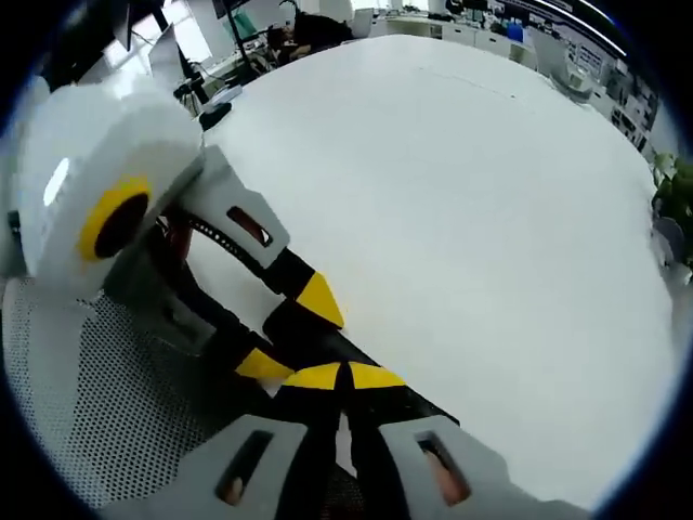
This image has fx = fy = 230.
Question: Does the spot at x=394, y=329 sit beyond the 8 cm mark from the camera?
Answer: Yes.

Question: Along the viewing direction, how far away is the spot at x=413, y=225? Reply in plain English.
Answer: In camera coordinates, the spot at x=413, y=225 has a depth of 18.2 cm.

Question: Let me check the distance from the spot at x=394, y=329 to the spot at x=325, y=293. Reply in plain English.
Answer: The direct distance between the spot at x=394, y=329 and the spot at x=325, y=293 works out to 5.7 cm.

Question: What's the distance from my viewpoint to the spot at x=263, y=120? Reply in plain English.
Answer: Measured from the camera, the spot at x=263, y=120 is 33.0 cm away.

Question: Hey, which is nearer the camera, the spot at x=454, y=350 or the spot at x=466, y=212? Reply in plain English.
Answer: In the comparison between the spot at x=454, y=350 and the spot at x=466, y=212, the closer to the camera is the spot at x=454, y=350.

